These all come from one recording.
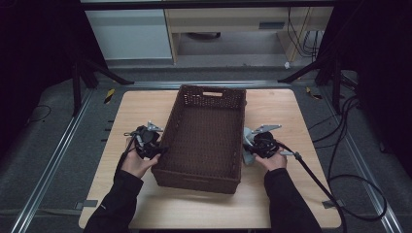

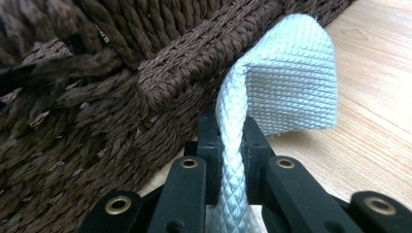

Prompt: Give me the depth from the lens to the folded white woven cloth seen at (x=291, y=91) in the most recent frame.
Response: Roughly 0.100 m.

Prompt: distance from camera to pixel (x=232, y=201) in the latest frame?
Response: 0.074 m, roughly.

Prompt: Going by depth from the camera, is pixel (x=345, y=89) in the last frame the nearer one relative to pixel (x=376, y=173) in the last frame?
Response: No

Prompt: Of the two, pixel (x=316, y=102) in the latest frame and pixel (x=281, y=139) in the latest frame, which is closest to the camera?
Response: I'd say pixel (x=316, y=102) in the latest frame.

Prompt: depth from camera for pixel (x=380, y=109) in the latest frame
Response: I'd say 0.149 m.

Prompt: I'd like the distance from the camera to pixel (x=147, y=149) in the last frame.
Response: I'd say 0.129 m.

